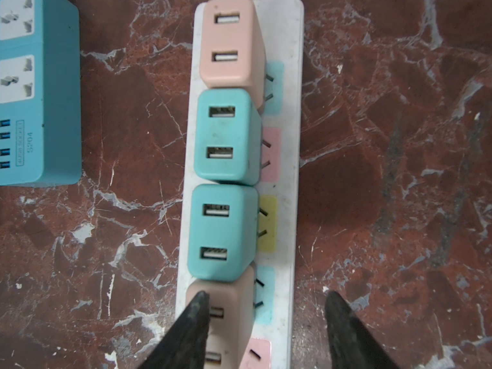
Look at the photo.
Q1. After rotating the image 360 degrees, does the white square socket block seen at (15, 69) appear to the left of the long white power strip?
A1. yes

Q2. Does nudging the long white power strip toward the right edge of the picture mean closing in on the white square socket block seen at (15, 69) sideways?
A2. no

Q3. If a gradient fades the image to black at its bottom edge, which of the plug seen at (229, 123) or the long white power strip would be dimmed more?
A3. the plug

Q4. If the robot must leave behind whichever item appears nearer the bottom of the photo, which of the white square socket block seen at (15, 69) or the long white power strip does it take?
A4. the long white power strip

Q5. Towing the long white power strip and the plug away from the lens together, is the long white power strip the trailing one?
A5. no

